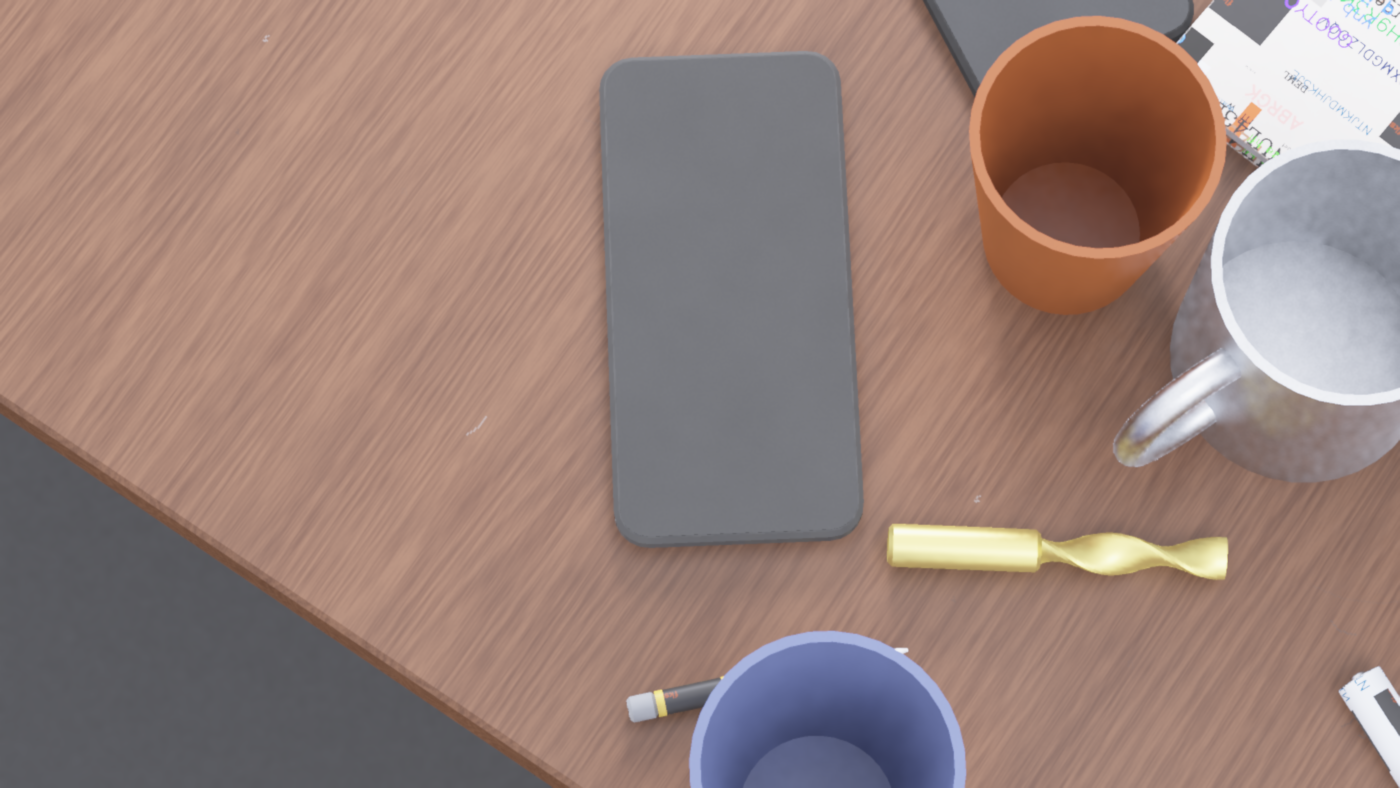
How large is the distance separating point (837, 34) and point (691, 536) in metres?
0.172

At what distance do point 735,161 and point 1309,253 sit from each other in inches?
7.11

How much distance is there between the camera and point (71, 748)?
1.834 m

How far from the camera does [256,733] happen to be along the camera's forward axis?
72.28 inches

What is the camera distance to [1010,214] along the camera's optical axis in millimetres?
981

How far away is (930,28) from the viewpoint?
1.094 meters

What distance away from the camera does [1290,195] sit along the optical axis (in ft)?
3.363

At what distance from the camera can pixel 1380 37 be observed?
1082mm

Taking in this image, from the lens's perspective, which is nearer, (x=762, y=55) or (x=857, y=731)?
(x=857, y=731)

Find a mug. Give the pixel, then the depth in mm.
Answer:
(1298, 316), 1064 mm

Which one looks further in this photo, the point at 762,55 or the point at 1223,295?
the point at 762,55

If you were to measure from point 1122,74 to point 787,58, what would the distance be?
117 mm

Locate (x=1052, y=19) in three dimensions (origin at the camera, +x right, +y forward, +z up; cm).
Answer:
(11.1, 108.6, 11.8)

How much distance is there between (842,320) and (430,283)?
0.422ft

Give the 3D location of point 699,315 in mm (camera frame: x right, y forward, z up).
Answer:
(0, 1060, 24)

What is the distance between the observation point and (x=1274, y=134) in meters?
1.073

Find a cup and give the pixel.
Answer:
(1090, 158)

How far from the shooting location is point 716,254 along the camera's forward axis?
1.065 m
